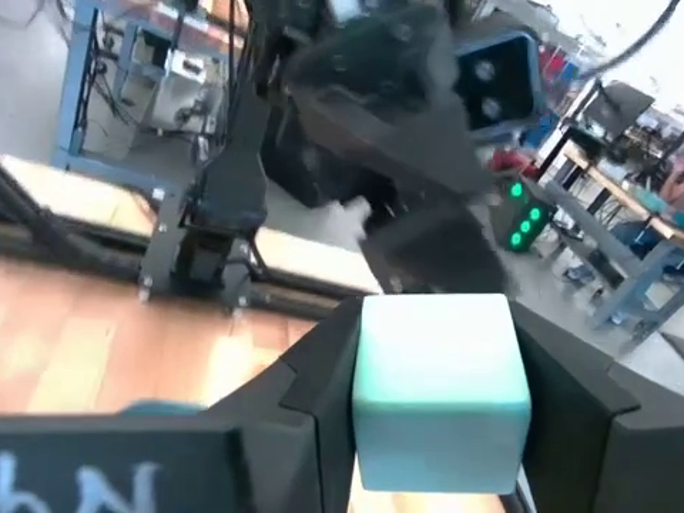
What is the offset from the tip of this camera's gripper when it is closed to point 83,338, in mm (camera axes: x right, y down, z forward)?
(-266, 61, 350)

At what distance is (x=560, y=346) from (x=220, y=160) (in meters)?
0.454

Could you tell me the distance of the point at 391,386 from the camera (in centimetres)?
8.1

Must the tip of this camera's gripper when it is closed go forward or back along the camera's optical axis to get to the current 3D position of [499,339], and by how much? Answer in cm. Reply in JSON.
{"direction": "back", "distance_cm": 2.0}

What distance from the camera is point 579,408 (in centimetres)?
6.4

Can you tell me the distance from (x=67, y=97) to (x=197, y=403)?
4.979ft

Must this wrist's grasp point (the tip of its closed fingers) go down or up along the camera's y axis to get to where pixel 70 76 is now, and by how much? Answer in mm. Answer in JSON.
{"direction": "up", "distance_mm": 601}

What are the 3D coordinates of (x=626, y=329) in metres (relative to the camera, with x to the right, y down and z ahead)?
(2.167, 0.561, 3.323)

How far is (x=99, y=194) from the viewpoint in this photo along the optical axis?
626 mm

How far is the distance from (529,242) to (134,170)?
2.876 m

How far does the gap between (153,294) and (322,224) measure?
2.036 metres

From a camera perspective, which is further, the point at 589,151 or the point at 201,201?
the point at 589,151

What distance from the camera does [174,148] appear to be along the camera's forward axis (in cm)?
210.1

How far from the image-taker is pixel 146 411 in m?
0.362

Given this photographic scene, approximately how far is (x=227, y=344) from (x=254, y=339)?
1.32 inches

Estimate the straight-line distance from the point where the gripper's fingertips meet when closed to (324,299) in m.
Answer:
0.537

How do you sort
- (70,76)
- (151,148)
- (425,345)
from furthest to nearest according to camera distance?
(151,148) > (70,76) > (425,345)

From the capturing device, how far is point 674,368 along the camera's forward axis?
318.2 centimetres

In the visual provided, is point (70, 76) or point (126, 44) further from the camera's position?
point (126, 44)

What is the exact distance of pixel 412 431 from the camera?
0.081 m

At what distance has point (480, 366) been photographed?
0.083 metres

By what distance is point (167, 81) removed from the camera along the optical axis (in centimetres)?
248.2

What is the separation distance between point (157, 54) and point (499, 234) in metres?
2.642

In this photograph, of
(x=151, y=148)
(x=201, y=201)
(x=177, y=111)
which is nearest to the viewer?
(x=201, y=201)

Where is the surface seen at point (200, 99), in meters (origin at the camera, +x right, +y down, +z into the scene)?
(-0.764, -0.855, 2.537)

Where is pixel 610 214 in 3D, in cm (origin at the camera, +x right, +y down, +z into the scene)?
(229.0, -35.8, 372.1)

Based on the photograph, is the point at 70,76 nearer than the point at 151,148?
Yes
